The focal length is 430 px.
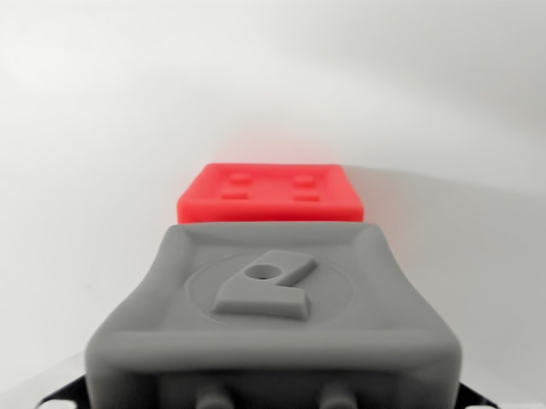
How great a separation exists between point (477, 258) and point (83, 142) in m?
0.166

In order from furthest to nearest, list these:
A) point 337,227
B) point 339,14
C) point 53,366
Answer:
1. point 53,366
2. point 339,14
3. point 337,227

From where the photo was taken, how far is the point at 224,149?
0.170 metres

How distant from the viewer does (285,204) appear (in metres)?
0.124

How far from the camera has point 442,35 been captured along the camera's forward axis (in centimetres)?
15.8

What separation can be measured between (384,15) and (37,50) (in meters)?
0.127

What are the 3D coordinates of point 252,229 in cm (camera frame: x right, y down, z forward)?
(-0.7, 0.6, 11.1)

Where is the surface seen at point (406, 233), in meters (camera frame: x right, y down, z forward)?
(0.052, 0.011, 0.179)

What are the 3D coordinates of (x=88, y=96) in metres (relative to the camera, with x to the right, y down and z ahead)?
(-0.072, -0.041, 0.164)

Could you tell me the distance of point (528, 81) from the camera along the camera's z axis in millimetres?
162

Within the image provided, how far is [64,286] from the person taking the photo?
0.187 m

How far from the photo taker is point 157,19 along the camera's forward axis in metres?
0.157

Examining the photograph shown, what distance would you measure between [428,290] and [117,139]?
0.143m

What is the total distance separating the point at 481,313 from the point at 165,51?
16.9 centimetres

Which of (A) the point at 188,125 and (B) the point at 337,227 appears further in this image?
(A) the point at 188,125

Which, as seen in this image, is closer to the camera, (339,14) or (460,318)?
(339,14)

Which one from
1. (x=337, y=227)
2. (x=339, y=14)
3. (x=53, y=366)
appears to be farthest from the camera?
(x=53, y=366)

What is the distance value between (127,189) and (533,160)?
16.1 centimetres

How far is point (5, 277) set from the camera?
186mm

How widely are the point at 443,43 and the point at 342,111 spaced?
0.043 m

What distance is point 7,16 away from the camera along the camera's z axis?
0.157m

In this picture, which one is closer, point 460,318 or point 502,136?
point 502,136

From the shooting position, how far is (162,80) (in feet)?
0.533
